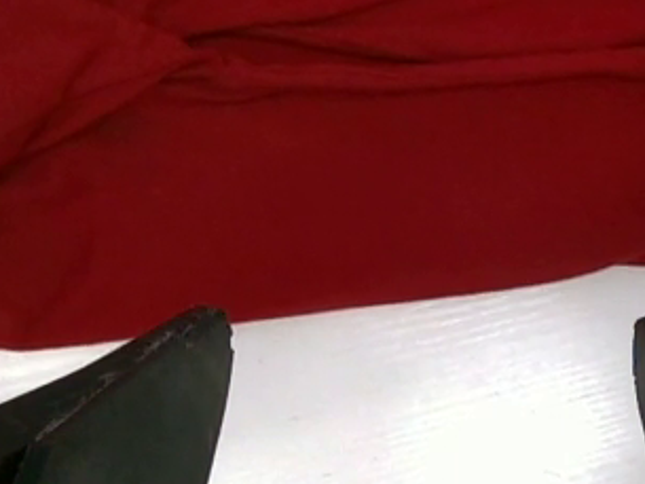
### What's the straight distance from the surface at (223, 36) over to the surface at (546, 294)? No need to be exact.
I'd say 16 centimetres.

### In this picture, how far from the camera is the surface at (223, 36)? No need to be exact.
About 30 centimetres from the camera.

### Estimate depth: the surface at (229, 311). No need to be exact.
30 centimetres from the camera.

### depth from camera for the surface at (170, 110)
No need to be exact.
Its depth is about 29 centimetres.

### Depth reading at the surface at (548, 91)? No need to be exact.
Around 31 centimetres.

